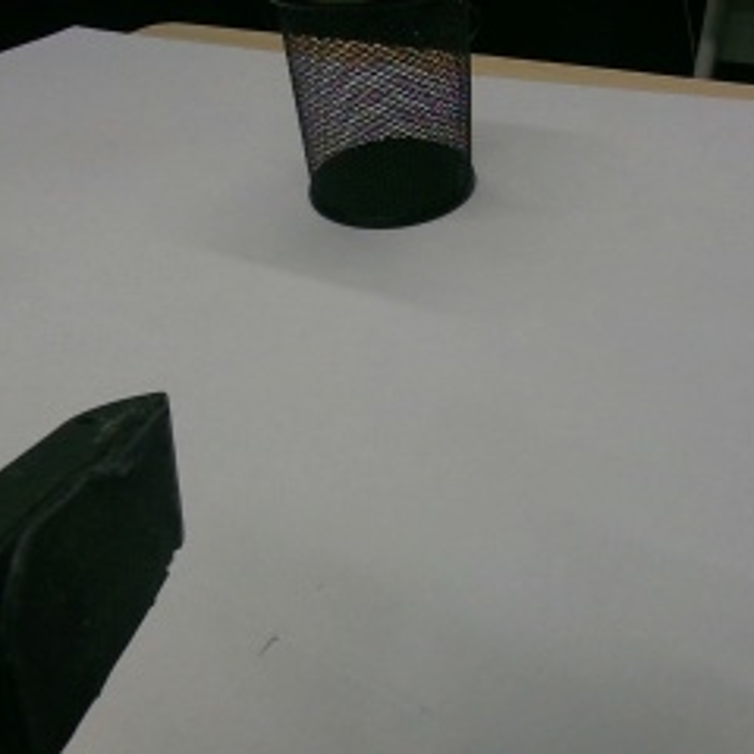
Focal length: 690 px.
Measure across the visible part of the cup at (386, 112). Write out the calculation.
Real size ~ 7.4 cm
Opposite edges: (299, 115), (468, 111)
Size in pixels = sqrt((468 - 299)**2 + (115 - 111)**2) = 169 px
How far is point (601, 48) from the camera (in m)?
1.736
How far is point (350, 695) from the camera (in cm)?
16.0
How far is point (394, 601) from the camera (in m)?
0.177
